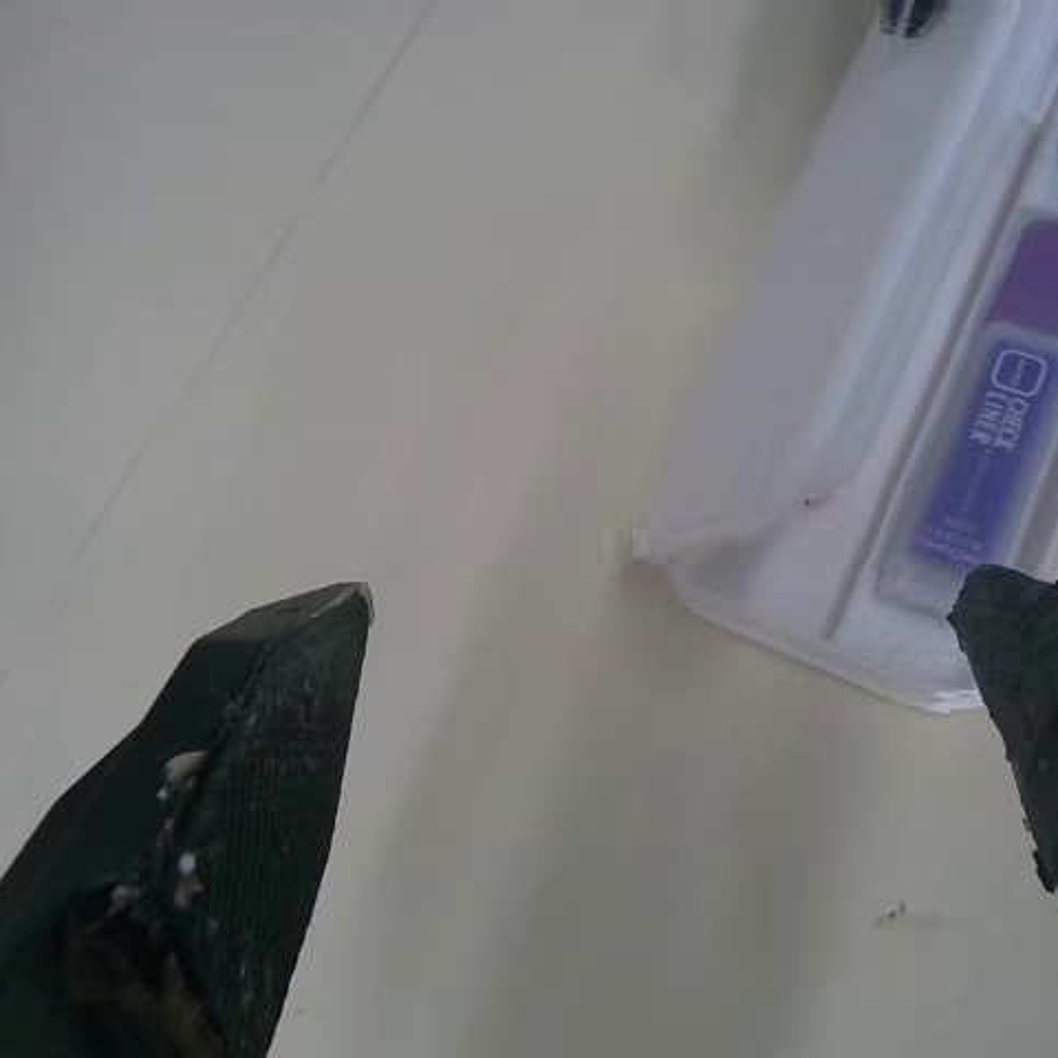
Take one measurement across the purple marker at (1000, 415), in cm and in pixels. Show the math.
True span ≈ 2.3 cm
Opposite edges: (963, 401), (1056, 436)
Span in the image = sqrt((1056 - 963)^2 + (436 - 401)^2) = 99 px
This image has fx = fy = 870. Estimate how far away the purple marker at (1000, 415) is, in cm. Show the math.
Distance from the camera = focal length * true span / span in the image = 870 * 2.3 / 99 = 20.2 cm
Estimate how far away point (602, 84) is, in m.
0.296
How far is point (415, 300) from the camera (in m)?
0.281
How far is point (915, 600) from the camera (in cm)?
21.7
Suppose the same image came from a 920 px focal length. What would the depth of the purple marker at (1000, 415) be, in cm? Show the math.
Distance from the camera = focal length * true span / span in the image = 920 * 2.3 / 99 = 21.4 cm
